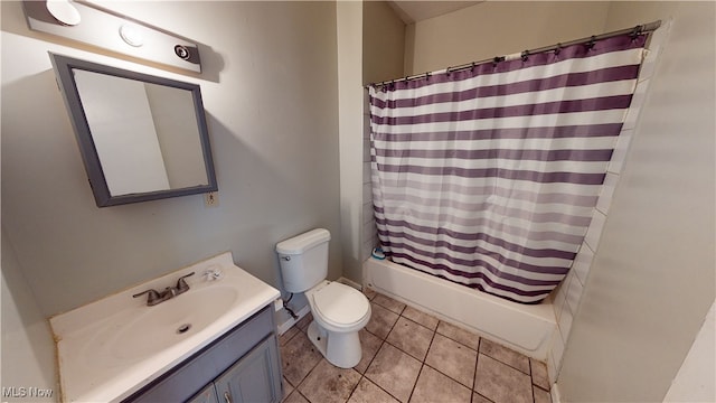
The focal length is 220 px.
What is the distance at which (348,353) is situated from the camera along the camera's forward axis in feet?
4.46

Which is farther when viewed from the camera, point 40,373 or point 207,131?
point 207,131

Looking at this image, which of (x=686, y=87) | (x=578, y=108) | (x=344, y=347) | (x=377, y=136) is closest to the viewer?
(x=686, y=87)

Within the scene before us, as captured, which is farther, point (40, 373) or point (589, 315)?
point (589, 315)

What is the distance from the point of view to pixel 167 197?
913mm

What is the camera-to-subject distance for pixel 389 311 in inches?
71.5

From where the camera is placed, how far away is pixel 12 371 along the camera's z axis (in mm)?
420

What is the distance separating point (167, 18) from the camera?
0.88 m

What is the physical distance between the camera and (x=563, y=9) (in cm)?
152

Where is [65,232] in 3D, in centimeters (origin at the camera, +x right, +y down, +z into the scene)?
(-99, 10, 74)

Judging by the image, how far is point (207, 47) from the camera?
1.00 metres

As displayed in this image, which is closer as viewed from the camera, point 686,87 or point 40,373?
point 40,373

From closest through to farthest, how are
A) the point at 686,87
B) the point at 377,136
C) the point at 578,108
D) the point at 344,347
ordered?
1. the point at 686,87
2. the point at 578,108
3. the point at 344,347
4. the point at 377,136

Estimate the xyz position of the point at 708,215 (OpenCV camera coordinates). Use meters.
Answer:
(0.85, 0.03, 0.53)

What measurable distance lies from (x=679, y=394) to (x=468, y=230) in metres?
1.05

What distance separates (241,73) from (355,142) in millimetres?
863

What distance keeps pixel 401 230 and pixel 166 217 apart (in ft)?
4.92

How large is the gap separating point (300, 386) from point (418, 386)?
688 mm

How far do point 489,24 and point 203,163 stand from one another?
2279 millimetres

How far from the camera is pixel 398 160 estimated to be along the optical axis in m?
1.69

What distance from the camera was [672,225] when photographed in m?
0.63

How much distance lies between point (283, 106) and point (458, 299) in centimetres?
180

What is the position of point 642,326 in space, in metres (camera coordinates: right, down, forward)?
(0.89, 0.39, 0.69)
